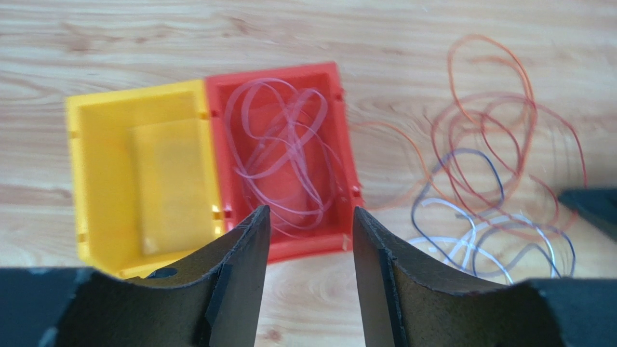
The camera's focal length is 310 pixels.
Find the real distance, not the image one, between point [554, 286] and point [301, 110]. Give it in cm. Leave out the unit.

33.7

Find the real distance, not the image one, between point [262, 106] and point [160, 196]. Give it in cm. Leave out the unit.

14.9

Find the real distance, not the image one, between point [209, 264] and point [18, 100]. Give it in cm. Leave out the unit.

41.3

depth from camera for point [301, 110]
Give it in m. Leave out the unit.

0.356

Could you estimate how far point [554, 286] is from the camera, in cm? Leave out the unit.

3.2

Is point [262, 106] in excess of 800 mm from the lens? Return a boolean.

False

